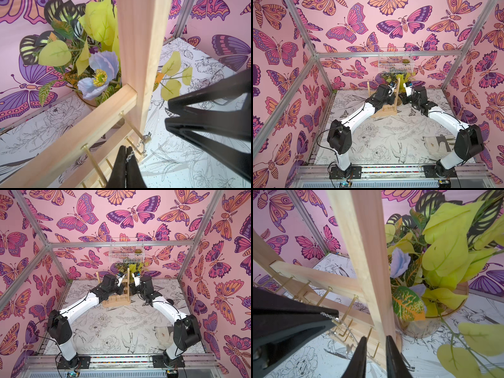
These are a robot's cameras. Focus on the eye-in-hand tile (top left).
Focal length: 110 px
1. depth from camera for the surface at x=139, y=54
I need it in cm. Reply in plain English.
The surface at x=139, y=54 sits 6.6 cm from the camera.
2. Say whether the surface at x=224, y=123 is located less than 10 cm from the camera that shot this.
Yes.
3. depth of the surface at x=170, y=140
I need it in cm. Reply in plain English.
Looking through the camera, the surface at x=170, y=140 is about 32.5 cm away.
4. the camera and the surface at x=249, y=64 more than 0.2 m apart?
Yes.
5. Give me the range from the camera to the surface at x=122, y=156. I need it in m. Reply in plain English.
The surface at x=122, y=156 is at a depth of 0.079 m.
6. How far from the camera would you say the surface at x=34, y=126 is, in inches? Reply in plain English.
Looking through the camera, the surface at x=34, y=126 is about 14.3 in away.
